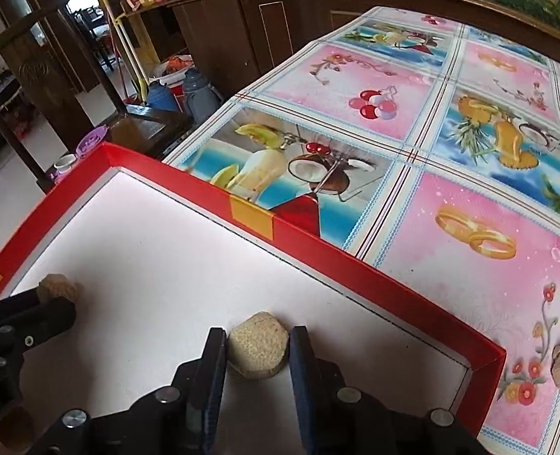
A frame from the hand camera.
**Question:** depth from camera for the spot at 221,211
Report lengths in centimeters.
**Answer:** 15.6 centimeters.

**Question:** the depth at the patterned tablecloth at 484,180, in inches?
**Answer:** 6.9 inches.

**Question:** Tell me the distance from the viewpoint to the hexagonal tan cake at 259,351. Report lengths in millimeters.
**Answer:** 111 millimeters.

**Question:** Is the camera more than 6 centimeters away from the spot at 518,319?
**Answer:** Yes.

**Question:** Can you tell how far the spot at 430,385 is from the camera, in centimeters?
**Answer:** 10.8 centimeters.

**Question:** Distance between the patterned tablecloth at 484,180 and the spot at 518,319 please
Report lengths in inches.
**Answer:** 3.8 inches.

